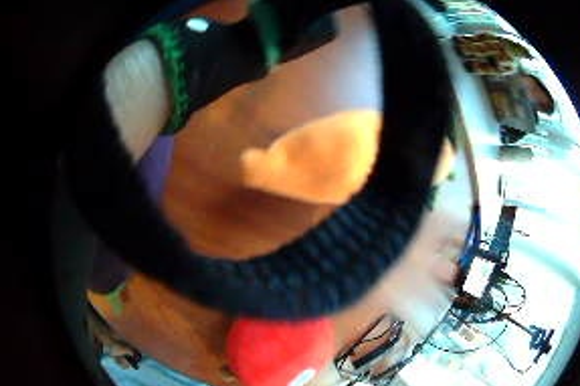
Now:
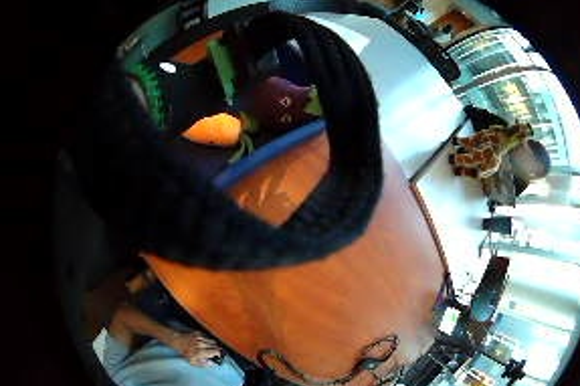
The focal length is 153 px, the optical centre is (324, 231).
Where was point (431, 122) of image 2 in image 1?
out of view
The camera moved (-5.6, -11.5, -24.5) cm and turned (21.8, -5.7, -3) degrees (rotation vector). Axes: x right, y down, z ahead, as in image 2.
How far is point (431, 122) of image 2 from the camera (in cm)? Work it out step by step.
Same point in image 1: out of view, so can't triangulate
Estimated depth ≈ 40.8 cm
